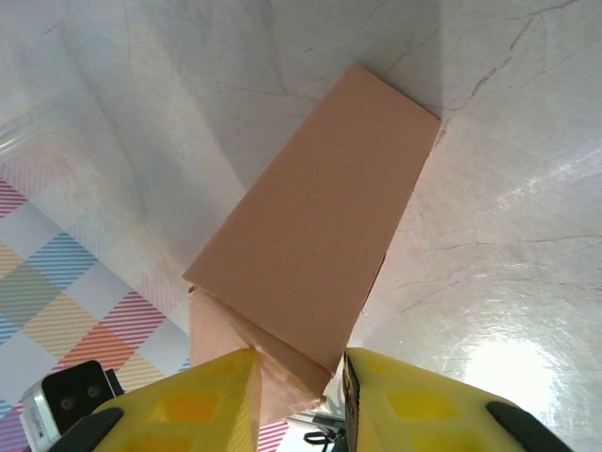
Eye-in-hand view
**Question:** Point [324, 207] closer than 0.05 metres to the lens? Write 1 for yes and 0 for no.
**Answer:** 0

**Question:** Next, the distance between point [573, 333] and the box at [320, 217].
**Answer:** approximately 0.151 metres

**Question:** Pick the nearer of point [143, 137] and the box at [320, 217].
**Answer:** the box at [320, 217]

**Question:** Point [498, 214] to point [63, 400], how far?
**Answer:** approximately 0.269 metres

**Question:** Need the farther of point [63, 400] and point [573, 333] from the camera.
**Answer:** point [63, 400]

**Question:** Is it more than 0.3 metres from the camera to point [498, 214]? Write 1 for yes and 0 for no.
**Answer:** 0

